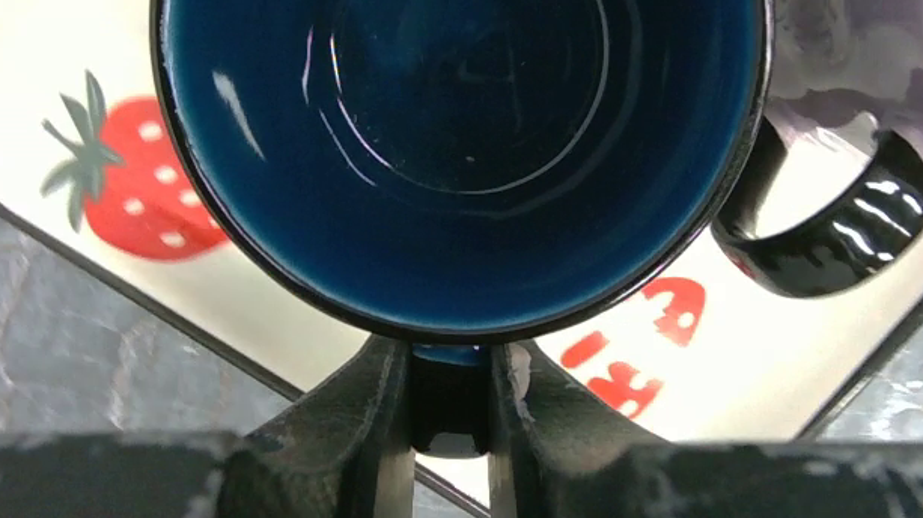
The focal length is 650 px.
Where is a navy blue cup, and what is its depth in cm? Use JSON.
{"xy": [459, 44], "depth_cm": 12.8}
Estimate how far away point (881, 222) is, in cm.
10.7
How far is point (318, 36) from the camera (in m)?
0.122
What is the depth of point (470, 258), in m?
0.112
